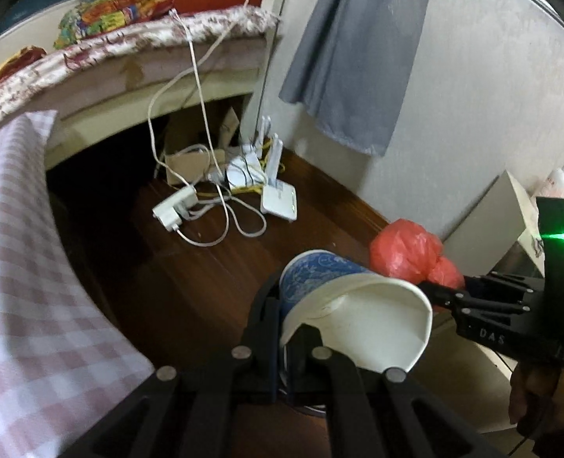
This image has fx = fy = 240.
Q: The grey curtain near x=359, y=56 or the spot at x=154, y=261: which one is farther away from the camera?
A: spot at x=154, y=261
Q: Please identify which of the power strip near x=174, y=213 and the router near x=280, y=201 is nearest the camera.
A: power strip
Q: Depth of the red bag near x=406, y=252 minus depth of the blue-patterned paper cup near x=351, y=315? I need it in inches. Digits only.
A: 1.7
